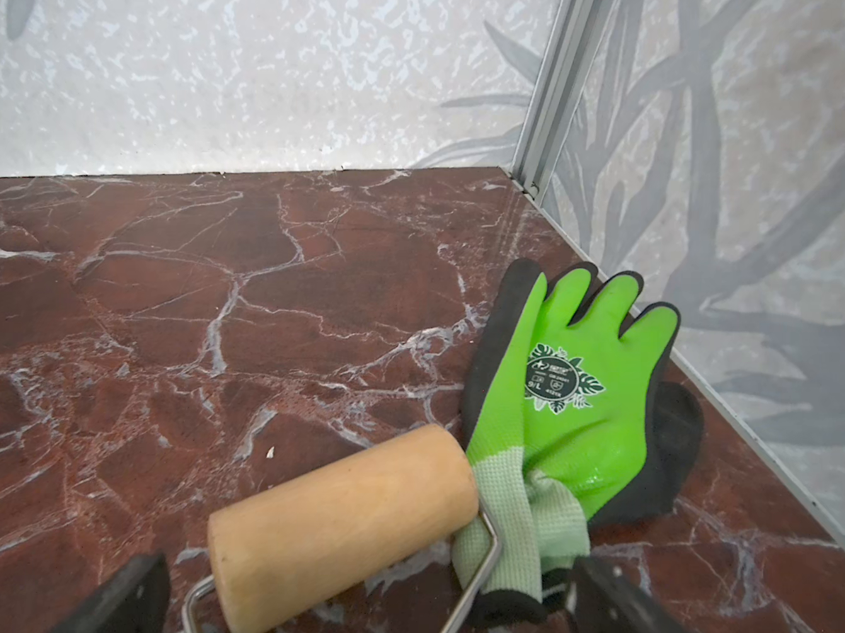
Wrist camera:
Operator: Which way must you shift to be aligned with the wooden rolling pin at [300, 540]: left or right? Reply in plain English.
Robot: Relative to the end effector, the wooden rolling pin at [300, 540] falls on the left.
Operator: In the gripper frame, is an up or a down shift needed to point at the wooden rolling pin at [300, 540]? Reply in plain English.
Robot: To aim directly at the wooden rolling pin at [300, 540], the end effector must shift, in its own frame, down.
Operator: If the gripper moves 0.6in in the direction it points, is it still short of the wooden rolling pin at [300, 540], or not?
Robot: yes
